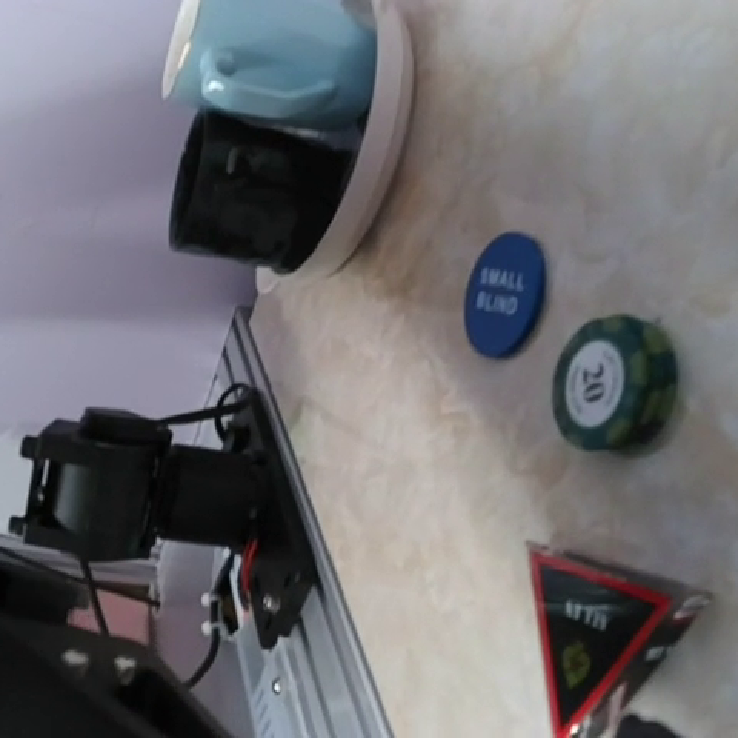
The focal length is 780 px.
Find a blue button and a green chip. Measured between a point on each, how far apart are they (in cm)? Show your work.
Blue button: pixel (505, 291), depth ~ 28.6 cm
Green chip: pixel (601, 388), depth ~ 21.8 cm
Offset across the image ~ 3.6 cm
Depth offset = 28.6 - 21.8 = 6.8 cm
Distance = sqrt(offset across the image**2 + depth offset**2) = sqrt(3.6**2 + 6.8**2) = 7.7 cm
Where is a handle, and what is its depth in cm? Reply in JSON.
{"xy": [239, 99], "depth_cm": 39.3}
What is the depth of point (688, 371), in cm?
19.9
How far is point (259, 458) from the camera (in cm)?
50.7
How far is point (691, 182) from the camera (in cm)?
20.7
